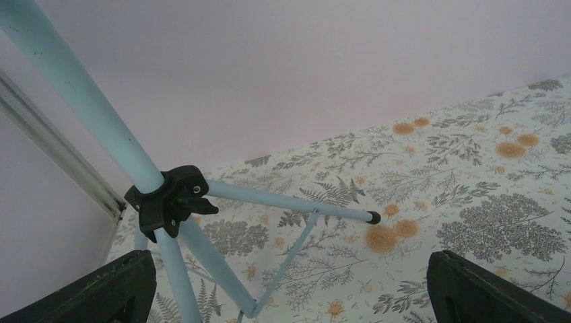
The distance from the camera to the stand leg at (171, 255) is 201mm.
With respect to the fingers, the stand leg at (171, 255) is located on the left.
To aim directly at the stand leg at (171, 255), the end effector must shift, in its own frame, down.
